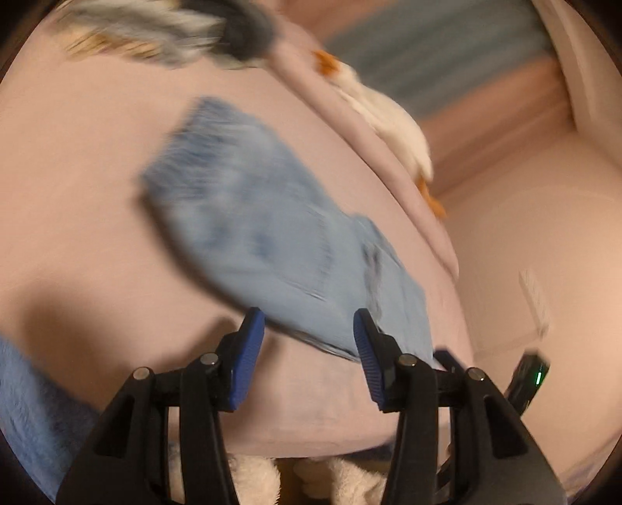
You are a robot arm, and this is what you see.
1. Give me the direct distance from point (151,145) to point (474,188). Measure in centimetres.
200.1
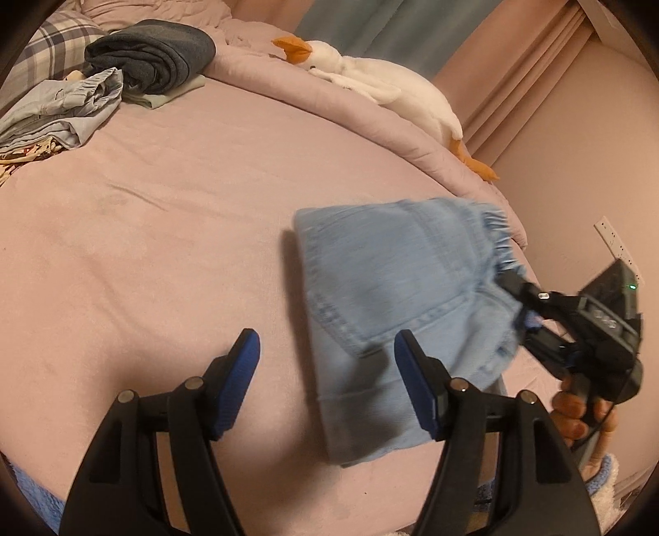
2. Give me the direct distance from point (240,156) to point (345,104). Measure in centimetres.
33.4
